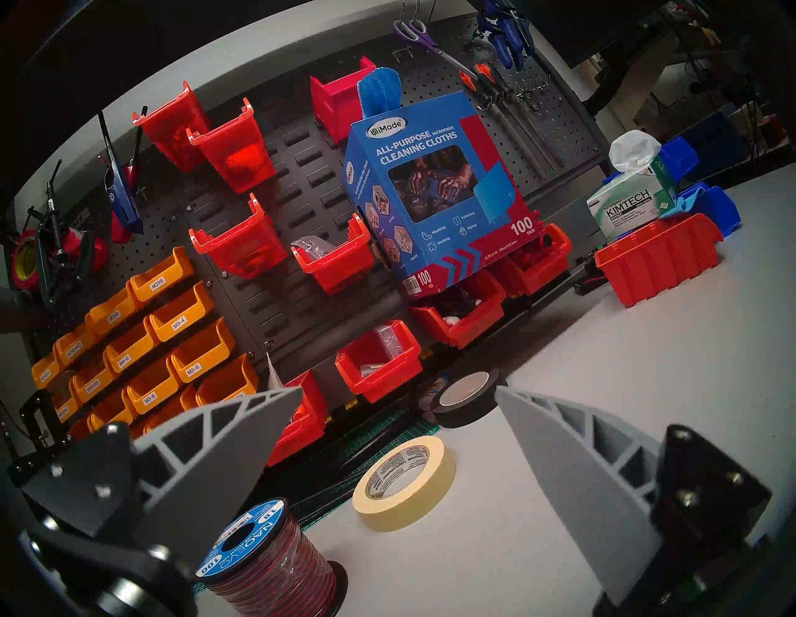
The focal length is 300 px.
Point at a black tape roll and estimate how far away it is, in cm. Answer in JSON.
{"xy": [465, 399], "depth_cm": 38.4}
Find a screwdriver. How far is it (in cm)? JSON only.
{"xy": [487, 76], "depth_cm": 61.5}
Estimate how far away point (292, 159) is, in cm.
56.5
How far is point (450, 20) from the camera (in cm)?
64.9
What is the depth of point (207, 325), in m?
0.52
